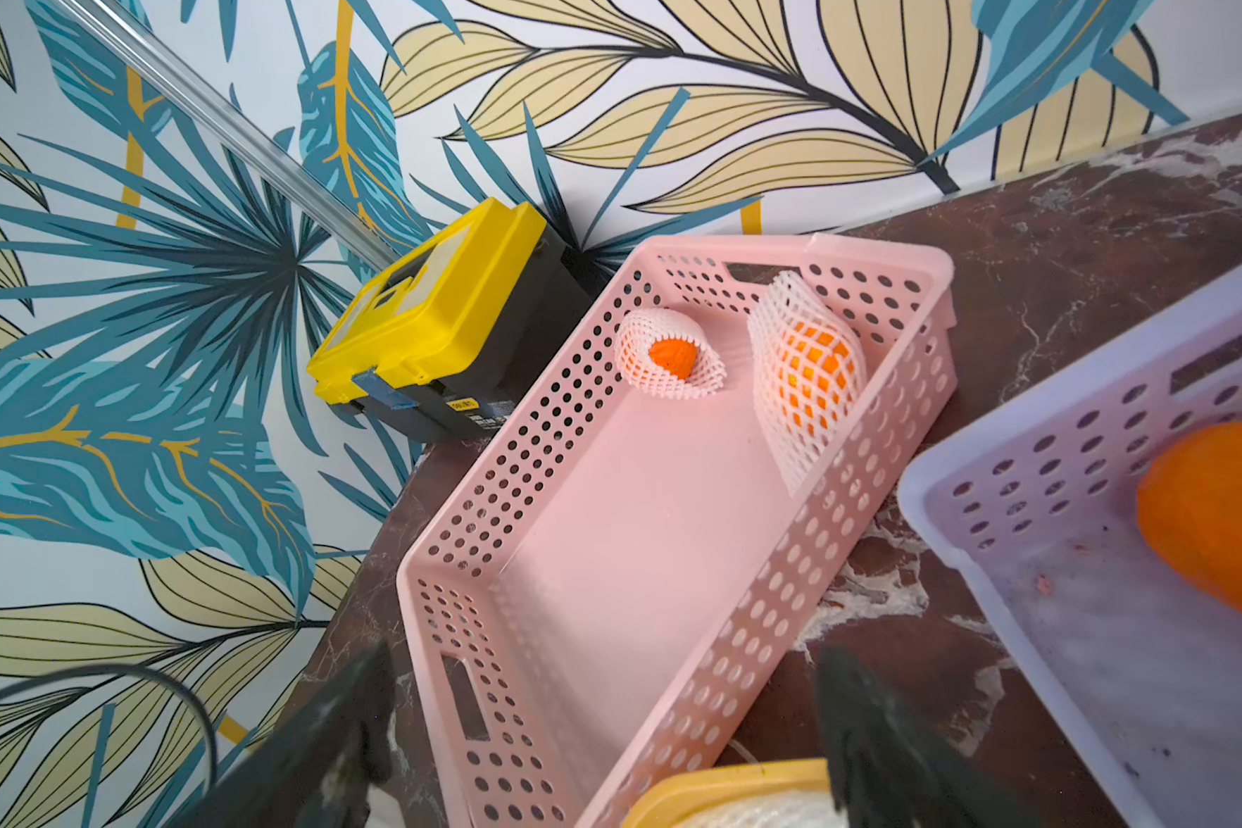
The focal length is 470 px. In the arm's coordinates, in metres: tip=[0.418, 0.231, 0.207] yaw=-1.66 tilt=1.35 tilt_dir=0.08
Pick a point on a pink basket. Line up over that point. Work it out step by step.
Pink basket: pixel (618, 571)
Going straight down, the gripper lands at: (811, 786)
Offset right in the picture ~ -0.122 m
Offset up in the picture ~ 0.141 m
Picture right, in the arm's axes = (cos(yaw), sin(yaw)) = (cos(-1.66), sin(-1.66)) = (-0.089, -0.996)
Picture up, in the arm's axes = (-sin(yaw), cos(yaw)) = (0.996, -0.089)
Move = offset right * picture right + offset up * picture up = -0.122 * (-0.089, -0.996) + 0.141 * (0.996, -0.089) = (0.151, 0.109) m
Target = tip + move = (0.418, 0.231) + (0.151, 0.109) = (0.569, 0.340) m
Distance to move = sqrt(0.151**2 + 0.109**2) = 0.186 m
Lined up to begin with (within 0.02 m)? 0.186 >= 0.02, so no
